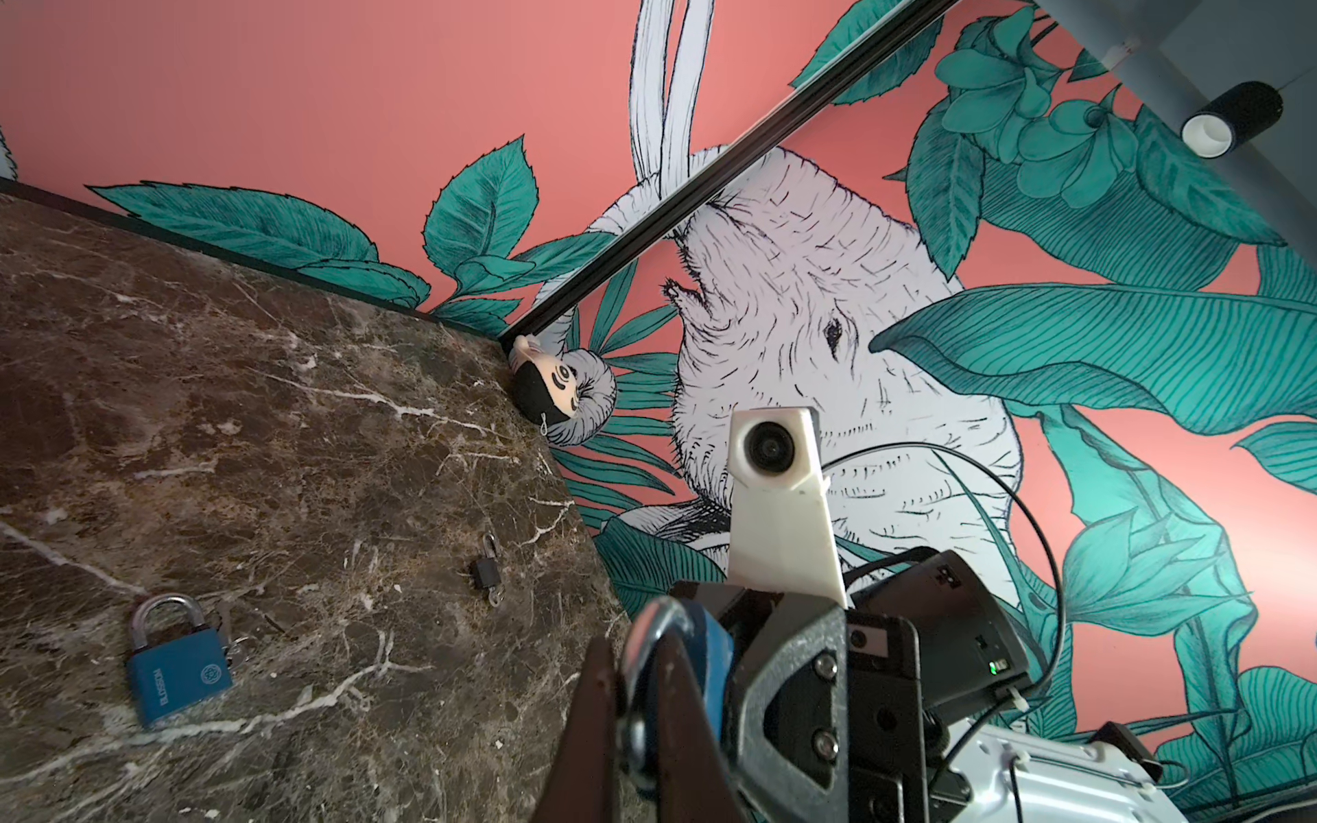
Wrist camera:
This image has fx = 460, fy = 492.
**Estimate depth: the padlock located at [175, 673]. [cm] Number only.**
25

